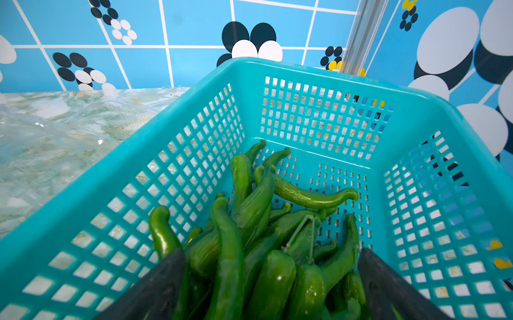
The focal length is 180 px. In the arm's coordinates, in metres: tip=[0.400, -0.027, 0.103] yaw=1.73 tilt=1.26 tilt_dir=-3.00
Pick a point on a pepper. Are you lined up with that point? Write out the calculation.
Pepper: pixel (323, 251)
Spot straight below the gripper: (258, 296)
Gap right in the image ≈ 0.056 m
Gap up in the image ≈ 0.028 m
Image right, in the arm's axes = (cos(yaw), sin(yaw)) = (cos(1.73), sin(1.73)) = (-0.159, 0.987)
Image up, in the arm's axes = (-sin(yaw), cos(yaw)) = (-0.987, -0.159)
Move = gap right * image right + gap up * image up = 0.056 * (-0.159, 0.987) + 0.028 * (-0.987, -0.159) = (-0.037, 0.051) m
Goal = tip + move = (0.400, -0.027) + (-0.037, 0.051) = (0.363, 0.024) m
Distance to move = sqrt((-0.037)^2 + 0.051^2) = 0.063 m
Lined up (within 0.02 m)? 0.063 >= 0.02, so no
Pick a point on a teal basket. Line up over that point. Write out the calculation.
Teal basket: pixel (374, 137)
Spot straight below the gripper: (258, 296)
Gap right in the image ≈ 0.148 m
Gap up in the image ≈ 0.160 m
Image right, in the arm's axes = (cos(yaw), sin(yaw)) = (cos(1.73), sin(1.73)) = (-0.159, 0.987)
Image up, in the arm's axes = (-sin(yaw), cos(yaw)) = (-0.987, -0.159)
Move = gap right * image right + gap up * image up = 0.148 * (-0.159, 0.987) + 0.160 * (-0.987, -0.159) = (-0.181, 0.121) m
Goal = tip + move = (0.400, -0.027) + (-0.181, 0.121) = (0.219, 0.094) m
Distance to move = sqrt((-0.181)^2 + 0.121^2) = 0.218 m
Lined up to begin with (within 0.02 m)? 0.218 >= 0.02, so no
